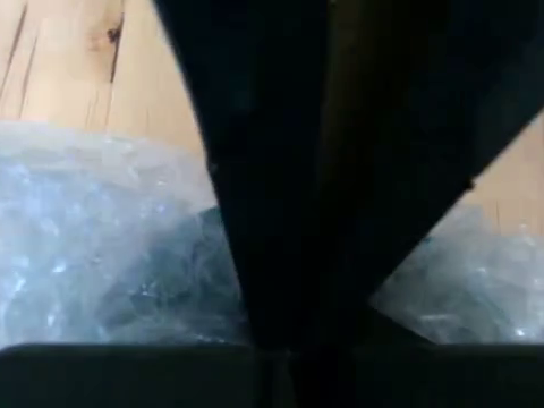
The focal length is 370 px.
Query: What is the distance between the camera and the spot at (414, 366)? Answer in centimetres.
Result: It's 4.0 cm away.
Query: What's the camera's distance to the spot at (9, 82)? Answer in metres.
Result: Roughly 0.178 m.
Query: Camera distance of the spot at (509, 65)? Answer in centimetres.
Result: Roughly 3.8 cm from the viewpoint.
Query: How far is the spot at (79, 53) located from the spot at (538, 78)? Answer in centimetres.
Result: They're about 20.2 cm apart.
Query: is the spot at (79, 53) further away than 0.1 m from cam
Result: yes
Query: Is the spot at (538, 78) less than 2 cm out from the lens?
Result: no
